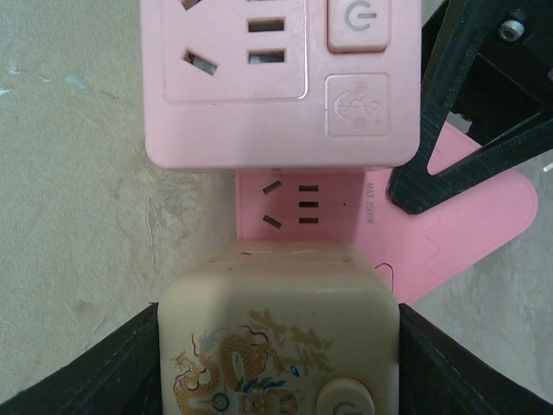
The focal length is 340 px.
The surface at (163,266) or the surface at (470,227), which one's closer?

The surface at (470,227).

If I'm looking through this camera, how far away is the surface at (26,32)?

12.6 cm.

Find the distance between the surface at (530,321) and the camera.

30.3 cm.

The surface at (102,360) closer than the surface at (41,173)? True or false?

True.

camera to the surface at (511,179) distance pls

12.5 cm.

